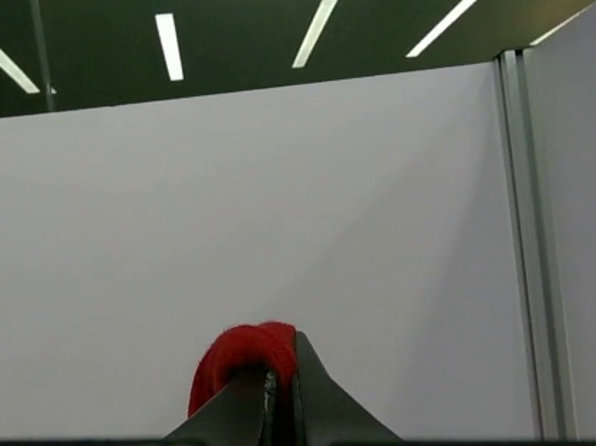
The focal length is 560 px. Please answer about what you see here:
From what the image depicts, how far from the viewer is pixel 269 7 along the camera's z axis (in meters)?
2.06

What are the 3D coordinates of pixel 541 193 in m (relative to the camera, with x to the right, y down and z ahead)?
(0.242, -0.028, 0.559)

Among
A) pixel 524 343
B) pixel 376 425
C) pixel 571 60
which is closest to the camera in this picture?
pixel 376 425

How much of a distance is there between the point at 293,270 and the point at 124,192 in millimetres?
177

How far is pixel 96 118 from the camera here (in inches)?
20.73

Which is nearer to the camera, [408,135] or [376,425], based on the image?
[376,425]

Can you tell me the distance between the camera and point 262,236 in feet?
1.77

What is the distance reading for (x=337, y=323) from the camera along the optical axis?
54.5 cm

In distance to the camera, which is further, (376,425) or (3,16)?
(3,16)

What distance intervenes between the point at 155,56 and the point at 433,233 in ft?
6.41

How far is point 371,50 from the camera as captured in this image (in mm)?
2390

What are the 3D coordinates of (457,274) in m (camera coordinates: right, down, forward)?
(0.161, 0.053, 0.562)

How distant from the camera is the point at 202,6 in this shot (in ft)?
6.62

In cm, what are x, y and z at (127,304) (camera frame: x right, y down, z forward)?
(-16.2, 7.8, 52.2)

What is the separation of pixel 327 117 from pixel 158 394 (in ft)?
1.03

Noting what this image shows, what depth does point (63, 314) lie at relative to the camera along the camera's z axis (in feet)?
1.69

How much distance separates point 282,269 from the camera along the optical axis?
1.776ft

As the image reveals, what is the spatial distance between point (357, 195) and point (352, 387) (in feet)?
0.62

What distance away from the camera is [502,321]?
1.857ft

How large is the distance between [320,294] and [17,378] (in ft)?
0.98

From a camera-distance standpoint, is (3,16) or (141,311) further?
(3,16)

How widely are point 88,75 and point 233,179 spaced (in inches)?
80.18

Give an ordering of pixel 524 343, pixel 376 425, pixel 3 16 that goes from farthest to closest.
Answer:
pixel 3 16 > pixel 524 343 > pixel 376 425
